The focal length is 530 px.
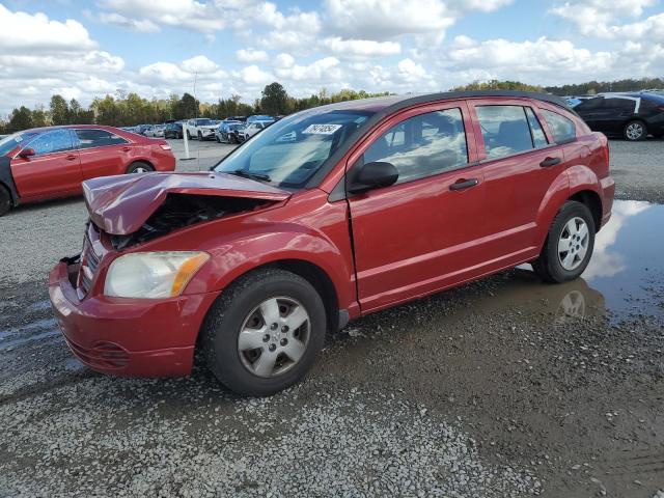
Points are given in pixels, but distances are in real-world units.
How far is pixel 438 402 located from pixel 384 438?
45cm

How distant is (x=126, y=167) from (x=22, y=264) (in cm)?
460

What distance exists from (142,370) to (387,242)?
162 cm

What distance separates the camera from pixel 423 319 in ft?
13.2

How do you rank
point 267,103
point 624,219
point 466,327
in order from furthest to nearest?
1. point 267,103
2. point 624,219
3. point 466,327

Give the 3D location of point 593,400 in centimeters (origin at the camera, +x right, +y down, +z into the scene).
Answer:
(141, 82, 285)

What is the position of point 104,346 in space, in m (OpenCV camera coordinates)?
(-1.18, 0.50, 2.74)

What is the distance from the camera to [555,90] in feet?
146

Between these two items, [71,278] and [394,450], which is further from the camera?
[71,278]

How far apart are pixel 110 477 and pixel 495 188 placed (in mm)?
3005

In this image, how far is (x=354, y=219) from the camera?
126 inches

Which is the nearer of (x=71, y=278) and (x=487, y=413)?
(x=487, y=413)

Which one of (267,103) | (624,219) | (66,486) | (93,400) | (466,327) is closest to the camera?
(66,486)

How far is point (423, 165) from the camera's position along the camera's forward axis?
11.7ft

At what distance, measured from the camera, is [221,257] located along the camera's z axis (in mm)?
2744

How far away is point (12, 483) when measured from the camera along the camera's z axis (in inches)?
95.7

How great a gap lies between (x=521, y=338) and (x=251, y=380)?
188 cm

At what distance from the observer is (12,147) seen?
9.19 m

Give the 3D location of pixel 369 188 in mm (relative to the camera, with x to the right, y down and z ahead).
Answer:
(230, -369, 3225)

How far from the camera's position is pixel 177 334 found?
2.73 meters

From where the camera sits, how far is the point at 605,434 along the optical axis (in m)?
2.58

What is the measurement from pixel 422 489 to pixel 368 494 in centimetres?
23
